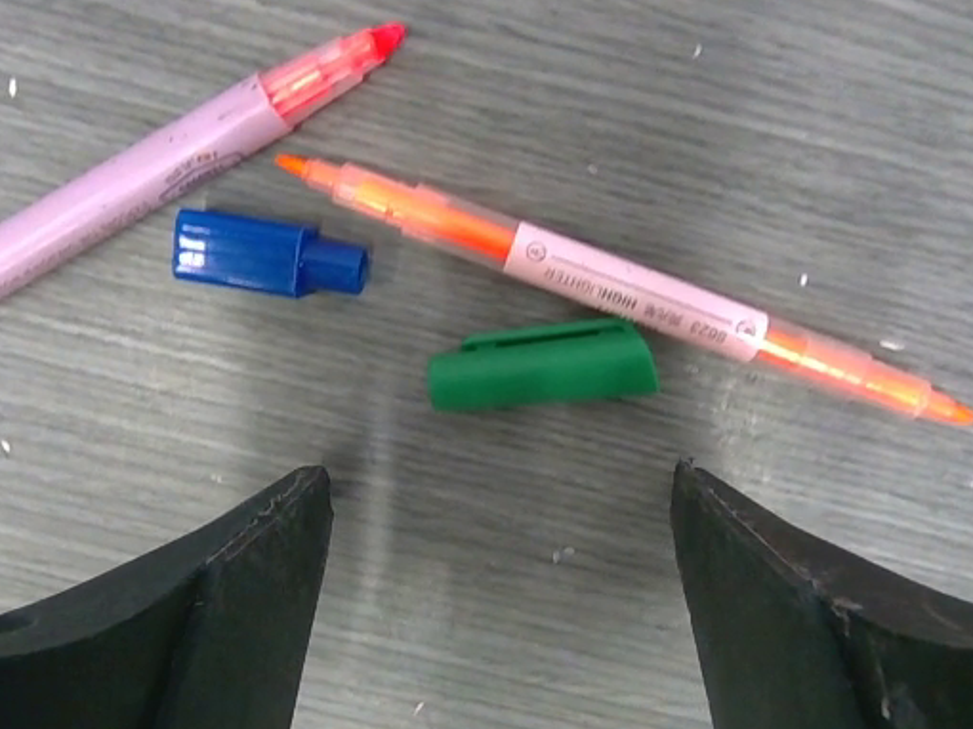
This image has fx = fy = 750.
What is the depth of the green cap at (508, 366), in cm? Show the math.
Actual size ≈ 4.0 cm
Edges: (428, 374), (649, 354)
Size in pixels = √((649 − 428)² + (374 − 354)²) = 222 px
Distance = focal length × actual size / size in pixels = 750 × 4.0 / 222 = 13.5 cm
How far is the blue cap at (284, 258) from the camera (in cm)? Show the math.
Actual size ≈ 3.4 cm
Edges: (174, 241), (366, 272)
Size in pixels = √((366 − 174)² + (272 − 241)²) = 194 px
Distance = focal length × actual size / size in pixels = 750 × 3.4 / 194 = 13.1 cm
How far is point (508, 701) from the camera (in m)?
0.162
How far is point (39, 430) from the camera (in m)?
0.152
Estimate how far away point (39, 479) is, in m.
0.154
